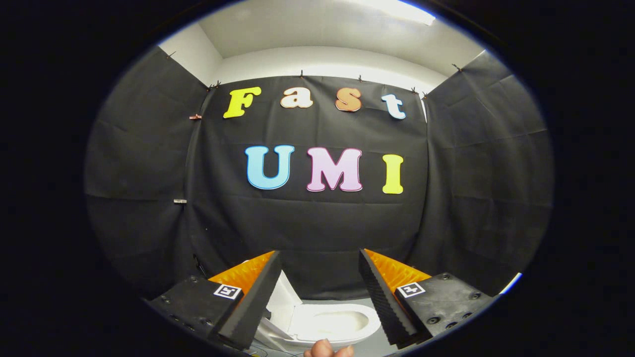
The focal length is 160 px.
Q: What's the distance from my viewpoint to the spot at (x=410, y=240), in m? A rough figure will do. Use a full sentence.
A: From where the picture was taken, the spot at (x=410, y=240) is about 1.07 meters away.
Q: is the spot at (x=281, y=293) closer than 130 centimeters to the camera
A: yes
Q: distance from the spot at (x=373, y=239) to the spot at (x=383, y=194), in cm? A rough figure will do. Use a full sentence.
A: The spot at (x=373, y=239) and the spot at (x=383, y=194) sit about 36 centimeters from each other.
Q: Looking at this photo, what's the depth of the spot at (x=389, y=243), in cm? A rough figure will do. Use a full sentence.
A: The z-distance from the camera to the spot at (x=389, y=243) is 104 centimeters.
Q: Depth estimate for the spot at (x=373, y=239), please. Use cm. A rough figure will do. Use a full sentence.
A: Along the camera's viewing axis, the spot at (x=373, y=239) is 102 centimeters out.
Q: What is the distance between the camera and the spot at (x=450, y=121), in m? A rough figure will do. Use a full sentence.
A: In this image, the depth of the spot at (x=450, y=121) is roughly 0.84 meters.
